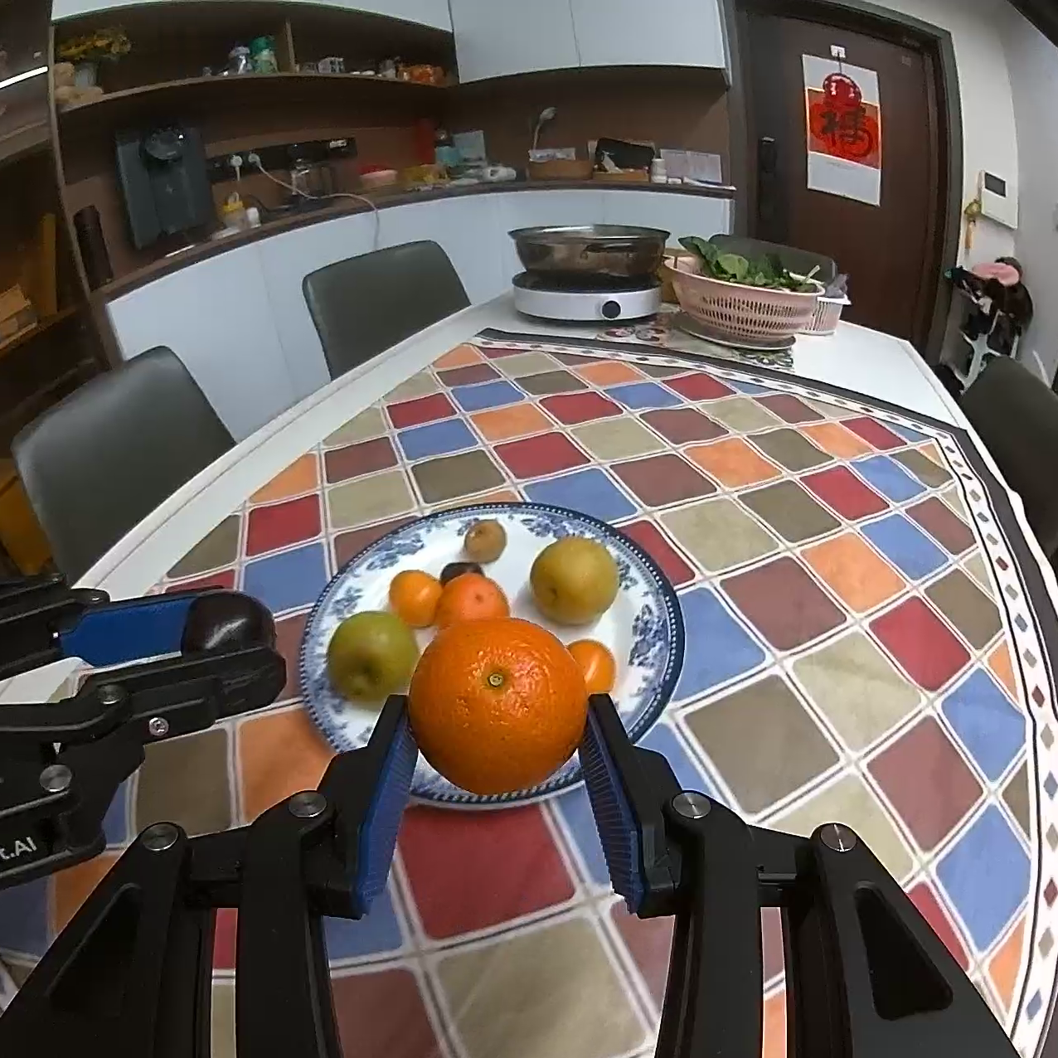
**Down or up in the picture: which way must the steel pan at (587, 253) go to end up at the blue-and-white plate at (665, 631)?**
Down.

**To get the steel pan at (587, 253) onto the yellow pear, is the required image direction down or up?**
Down.

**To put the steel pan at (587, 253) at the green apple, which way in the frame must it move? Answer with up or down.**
Down.

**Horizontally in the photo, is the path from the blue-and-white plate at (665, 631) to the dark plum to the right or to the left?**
Left.

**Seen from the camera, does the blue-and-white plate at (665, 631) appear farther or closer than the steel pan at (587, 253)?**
Closer.

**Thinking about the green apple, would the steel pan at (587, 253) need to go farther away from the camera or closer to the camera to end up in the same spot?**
Closer.

